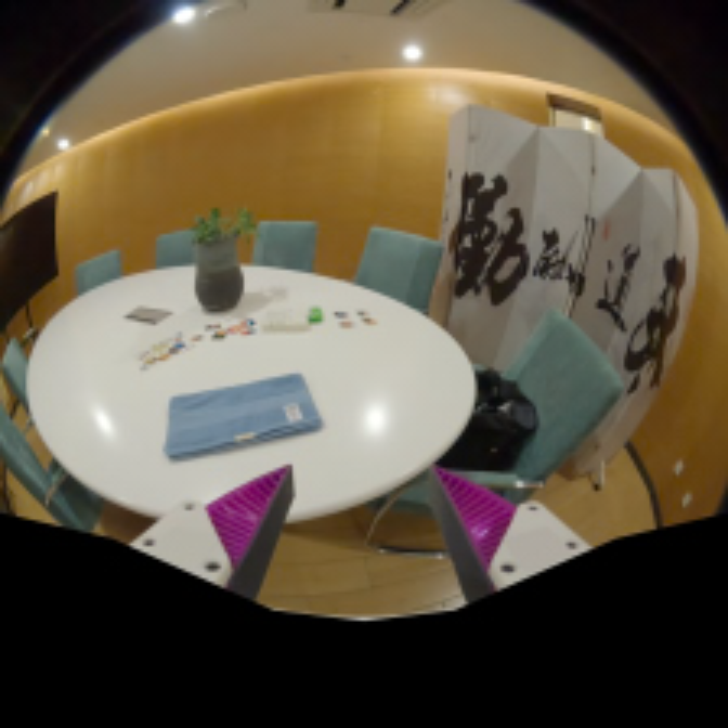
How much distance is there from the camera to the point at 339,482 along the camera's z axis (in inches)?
18.32

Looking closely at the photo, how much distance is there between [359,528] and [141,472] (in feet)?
3.274

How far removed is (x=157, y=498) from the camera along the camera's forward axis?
36.5cm

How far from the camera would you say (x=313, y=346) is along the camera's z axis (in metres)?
0.830

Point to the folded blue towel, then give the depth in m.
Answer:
(245, 414), 0.555 m

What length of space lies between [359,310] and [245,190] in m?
2.629

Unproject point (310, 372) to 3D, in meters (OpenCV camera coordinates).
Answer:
(-0.139, 0.023, 0.723)

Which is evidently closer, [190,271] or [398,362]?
[398,362]

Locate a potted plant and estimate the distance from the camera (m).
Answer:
(219,261), 0.877 m

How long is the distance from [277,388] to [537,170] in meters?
1.709

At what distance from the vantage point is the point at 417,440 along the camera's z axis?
1.837 feet

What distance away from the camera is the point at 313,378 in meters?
0.704

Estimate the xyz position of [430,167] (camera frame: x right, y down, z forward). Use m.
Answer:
(0.633, -1.871, 2.193)

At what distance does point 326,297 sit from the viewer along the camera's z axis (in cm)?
115.1

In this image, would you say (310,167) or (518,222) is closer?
(518,222)

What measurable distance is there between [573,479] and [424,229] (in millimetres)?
2547

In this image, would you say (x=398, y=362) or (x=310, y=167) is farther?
(x=310, y=167)

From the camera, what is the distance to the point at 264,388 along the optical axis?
628mm

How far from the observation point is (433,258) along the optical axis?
4.545 ft
